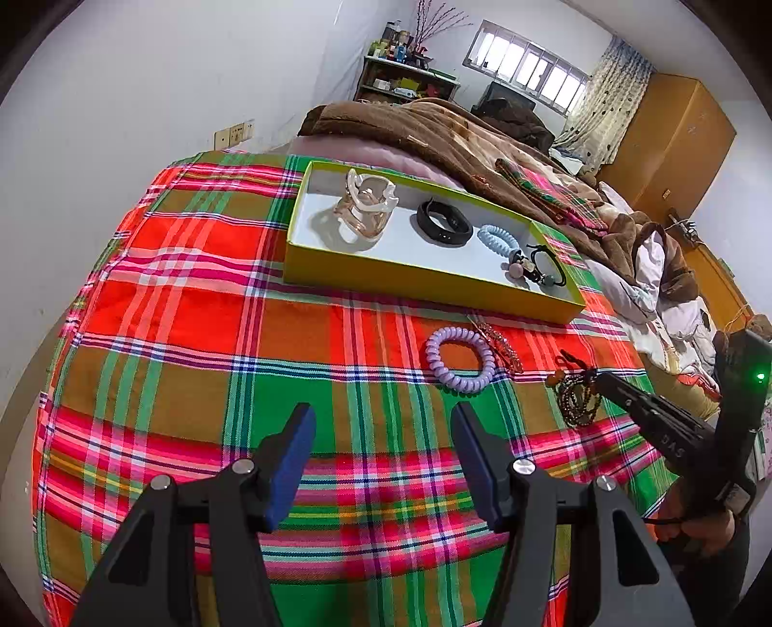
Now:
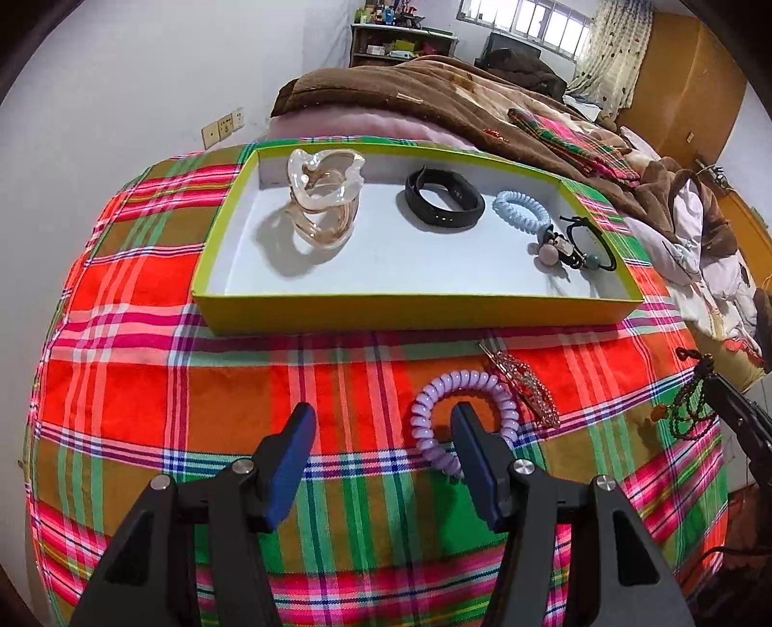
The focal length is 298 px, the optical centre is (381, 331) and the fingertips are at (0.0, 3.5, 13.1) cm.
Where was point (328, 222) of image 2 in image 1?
[368, 223]
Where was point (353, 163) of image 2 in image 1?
[387, 187]
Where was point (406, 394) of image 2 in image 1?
[421, 338]
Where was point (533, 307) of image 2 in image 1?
[504, 294]
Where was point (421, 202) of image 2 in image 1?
[430, 222]
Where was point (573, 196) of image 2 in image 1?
[541, 234]
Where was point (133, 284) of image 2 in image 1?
[205, 237]
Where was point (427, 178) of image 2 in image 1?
[432, 208]
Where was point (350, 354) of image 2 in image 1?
[384, 307]
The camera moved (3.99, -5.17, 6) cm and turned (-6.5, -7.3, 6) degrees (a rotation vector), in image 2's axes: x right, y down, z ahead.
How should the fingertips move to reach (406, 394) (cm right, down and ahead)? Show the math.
In image 1: (421, 338)
Lens distortion: small
Without the rotation = (421, 338) rotated by (6.5, 7.3, -6) degrees = (460, 297)
Parallax in y = 297 − 394 = -97 px
Pixels from centre = 297 − 331 = -34 px
Depth = (focal length × move down − pixels from centre × move ahead) / parallax = (298 × (-5.17) − (-34) × 6) / (-97) = (-1540.66 − (-204)) / (-97) = -1336.66 / (-97) = 13.8 cm
Right of the camera = (x − centre x) × depth / focal length = (406 − 381) × 13.8 / 298 = 1.2 cm
Down from the camera = (y − centre y) × depth / focal length = (394 − 331) × 13.8 / 298 = 2.9 cm
Offset = (right, down, depth) − fingertips = (1.2, 2.9, 13.8) − (0.0, 3.5, 13.1) = (1.2, -0.6, 0.7) cm
Would the fingertips close on that exact spot? maybe
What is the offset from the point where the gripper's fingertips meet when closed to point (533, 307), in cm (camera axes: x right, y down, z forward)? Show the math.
In image 1: (504, 294)
Lens distortion: small
Without the rotation = (504, 294) rotated by (6.5, 7.3, -6) degrees = (548, 239)
Parallax in y = 239 − 307 = -68 px
Pixels from centre = 239 − 331 = -92 px
Depth = (focal length × move down − pixels from centre × move ahead) / parallax = (298 × (-5.17) − (-92) × 6) / (-68) = (-1540.66 − (-552)) / (-68) = -988.66 / (-68) = 14.5 cm
Right of the camera ≈ 8.2 cm
Down from the camera ≈ -1.3 cm
Offset = (right, down, depth) − fingertips = (8.2, -1.3, 14.5) − (0.0, 3.5, 13.1) = (8.2, -4.8, 1.4) cm
Would the fingertips close on that exact spot? no
